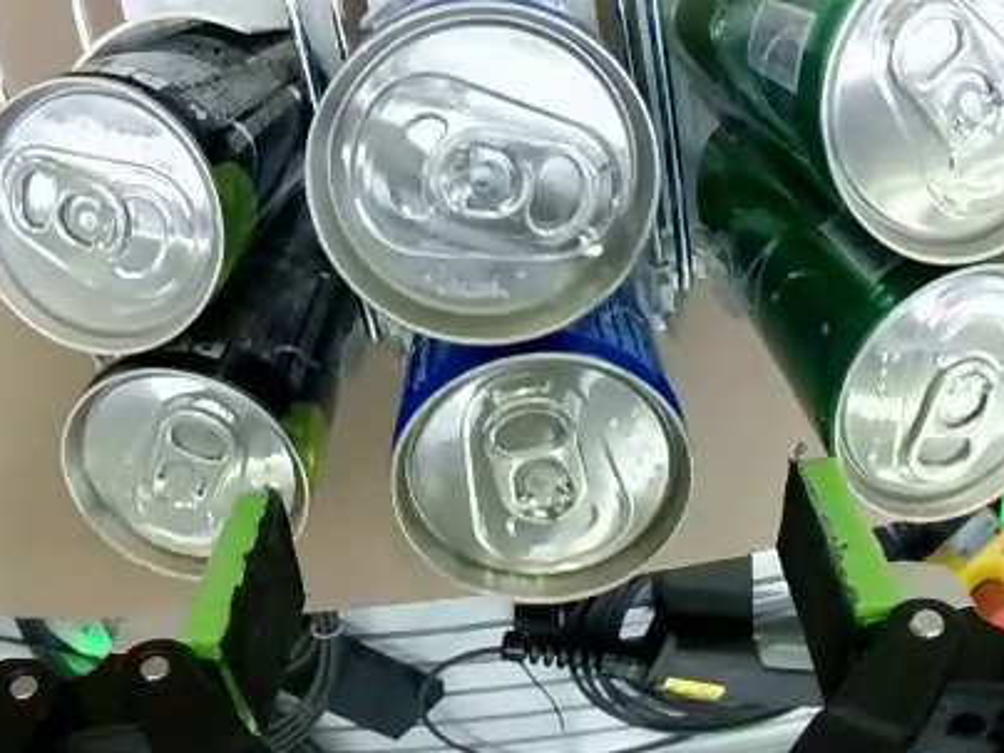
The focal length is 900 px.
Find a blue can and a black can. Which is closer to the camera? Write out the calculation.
Blue can: at (478, 170), depth ≈ 12.8 cm
Black can: at (100, 207), depth ≈ 14.9 cm
Depths: 12.8 < 14.9
Closer to the camera: blue can
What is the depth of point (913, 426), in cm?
14.3
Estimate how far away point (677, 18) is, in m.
0.236
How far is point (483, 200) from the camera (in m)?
0.130
